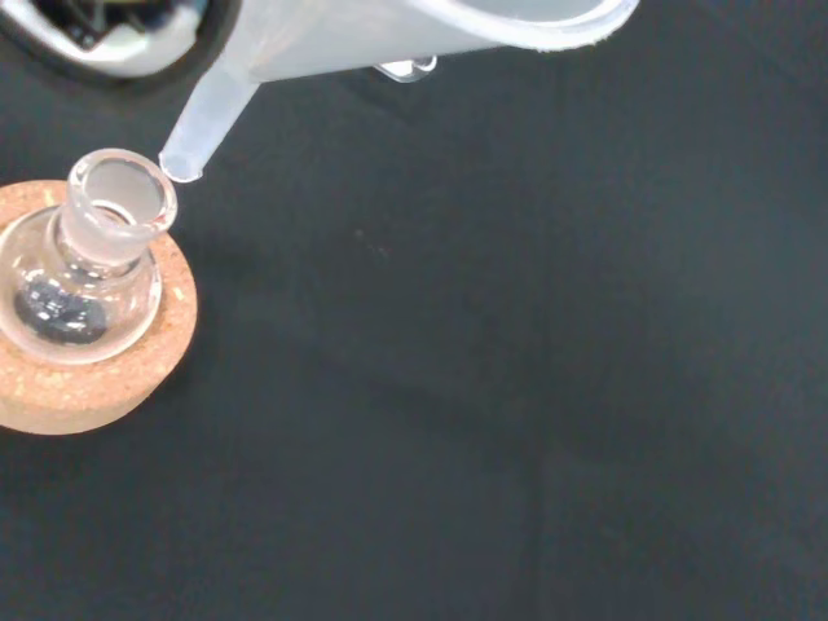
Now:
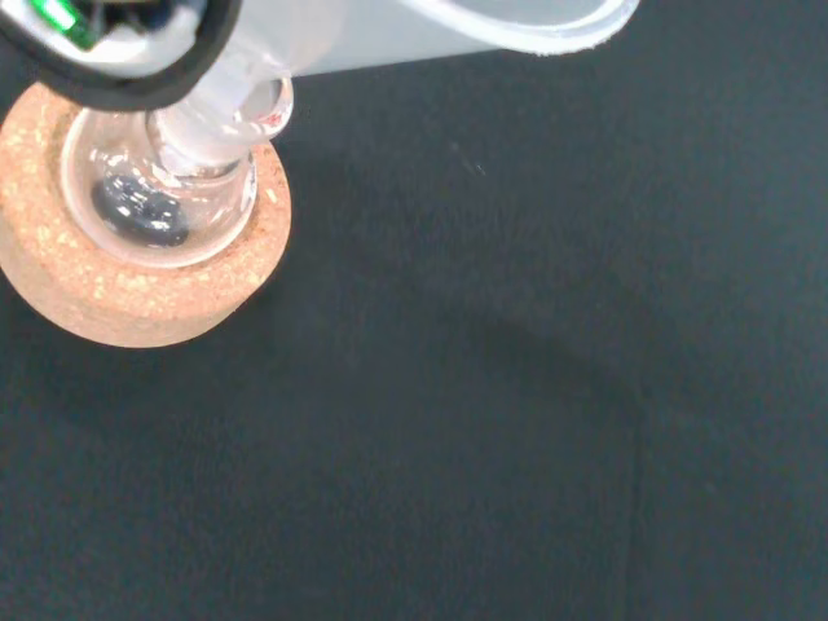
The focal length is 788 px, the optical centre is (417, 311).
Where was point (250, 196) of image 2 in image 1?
[155, 294]
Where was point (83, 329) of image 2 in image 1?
[9, 421]
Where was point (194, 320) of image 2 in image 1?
[107, 408]
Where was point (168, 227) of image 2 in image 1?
[83, 326]
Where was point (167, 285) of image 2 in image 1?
[81, 380]
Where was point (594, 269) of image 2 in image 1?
[493, 335]
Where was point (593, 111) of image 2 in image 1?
[489, 192]
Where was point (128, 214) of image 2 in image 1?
[47, 318]
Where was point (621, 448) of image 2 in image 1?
[521, 498]
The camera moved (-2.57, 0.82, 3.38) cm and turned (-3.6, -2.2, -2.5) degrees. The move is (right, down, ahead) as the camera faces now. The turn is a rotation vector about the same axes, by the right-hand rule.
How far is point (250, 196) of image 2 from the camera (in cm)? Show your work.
Same point in image 1: (155, 294)
Lens distortion: small
With the camera's turn undone = (155, 294) rotated by (3.6, 2.2, 2.5) degrees = (189, 234)
Disparity in x = 189 - 250 = -61 px
Pixels from centre = 189 - 417 = -228 px
Depth = (focal length × move right - pixels from centre × move ahead) / disparity = (788 × (-2.57) - (-228) × 3.38) / (-61) = (-2025.16 - (-770.64)) / (-61) = -1254.52 / (-61) = 20.6 cm
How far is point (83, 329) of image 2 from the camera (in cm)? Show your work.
Same point in image 1: (9, 421)
Lens distortion: small
With the camera's turn undone = (9, 421) rotated by (3.6, 2.2, 2.5) degrees = (46, 353)
Disparity in x = 46 - 83 = -37 px
Pixels from centre = 46 - 417 = -371 px
Depth = (focal length × move right - pixels from centre × move ahead) / disparity = (788 × (-2.57) - (-371) × 3.38) / (-37) = (-2025.16 - (-1253.98)) / (-37) = -771.18 / (-37) = 20.8 cm
